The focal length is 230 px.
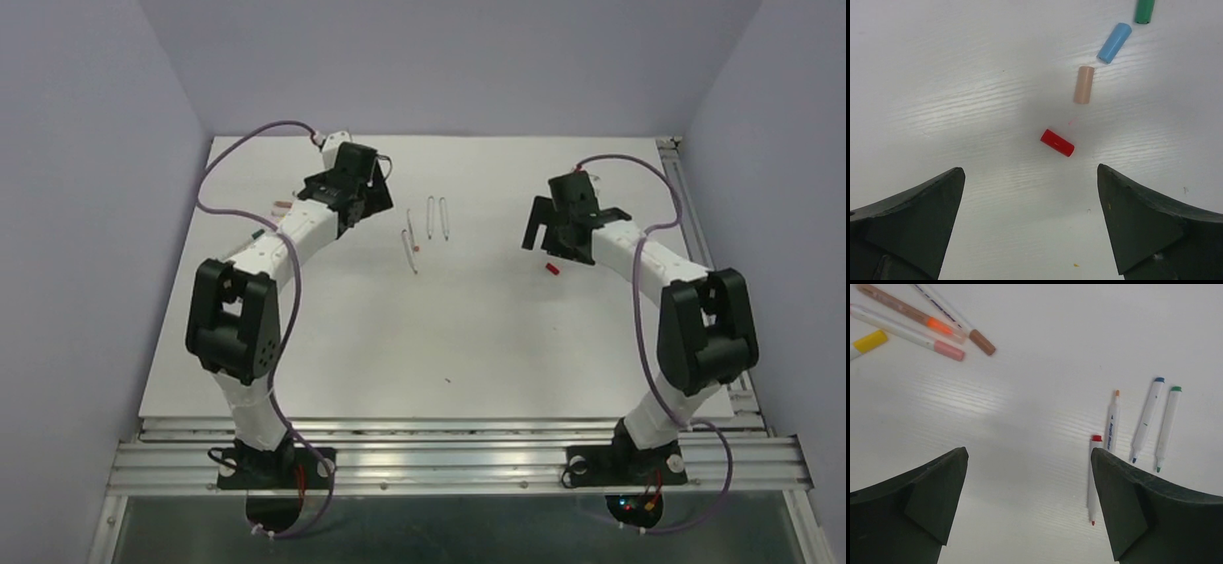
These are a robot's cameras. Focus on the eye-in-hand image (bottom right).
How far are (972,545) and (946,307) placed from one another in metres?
0.269

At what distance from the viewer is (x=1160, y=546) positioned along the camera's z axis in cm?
6.9

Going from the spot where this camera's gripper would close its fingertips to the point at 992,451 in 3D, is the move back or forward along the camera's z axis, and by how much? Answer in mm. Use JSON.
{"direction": "forward", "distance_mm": 114}

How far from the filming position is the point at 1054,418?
0.272 meters

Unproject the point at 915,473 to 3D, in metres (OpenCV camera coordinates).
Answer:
(-0.053, 0.020, 0.097)

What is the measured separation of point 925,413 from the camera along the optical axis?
0.251 meters

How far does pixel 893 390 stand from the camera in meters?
0.245

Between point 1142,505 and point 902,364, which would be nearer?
point 1142,505

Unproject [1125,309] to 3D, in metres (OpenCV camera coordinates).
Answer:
(0.107, -0.144, 0.277)

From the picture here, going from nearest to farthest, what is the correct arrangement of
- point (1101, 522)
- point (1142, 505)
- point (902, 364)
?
point (1142, 505), point (902, 364), point (1101, 522)

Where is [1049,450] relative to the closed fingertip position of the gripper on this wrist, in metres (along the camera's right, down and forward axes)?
(0.019, 0.011, 0.123)

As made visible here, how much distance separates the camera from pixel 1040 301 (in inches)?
10.32

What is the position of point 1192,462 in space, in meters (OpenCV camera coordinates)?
(0.205, 0.046, 0.300)

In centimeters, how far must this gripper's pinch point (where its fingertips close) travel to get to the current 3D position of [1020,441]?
11.9

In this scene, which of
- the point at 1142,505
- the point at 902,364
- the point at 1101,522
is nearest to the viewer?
the point at 1142,505

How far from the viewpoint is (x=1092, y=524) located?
284mm

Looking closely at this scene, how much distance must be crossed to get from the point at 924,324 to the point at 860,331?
0.065m

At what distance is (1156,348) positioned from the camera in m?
0.285

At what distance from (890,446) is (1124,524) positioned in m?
0.251

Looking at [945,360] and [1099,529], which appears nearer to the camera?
[945,360]

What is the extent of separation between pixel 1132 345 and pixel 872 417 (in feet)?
1.024

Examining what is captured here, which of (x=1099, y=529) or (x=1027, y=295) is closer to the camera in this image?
(x=1027, y=295)

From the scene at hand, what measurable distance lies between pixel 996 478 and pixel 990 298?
20.5 cm

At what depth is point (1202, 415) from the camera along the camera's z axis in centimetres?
29.8

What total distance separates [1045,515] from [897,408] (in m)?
0.208

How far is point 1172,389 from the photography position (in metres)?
0.290

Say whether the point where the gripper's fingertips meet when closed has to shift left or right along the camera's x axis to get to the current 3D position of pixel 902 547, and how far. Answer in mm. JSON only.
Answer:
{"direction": "left", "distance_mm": 42}
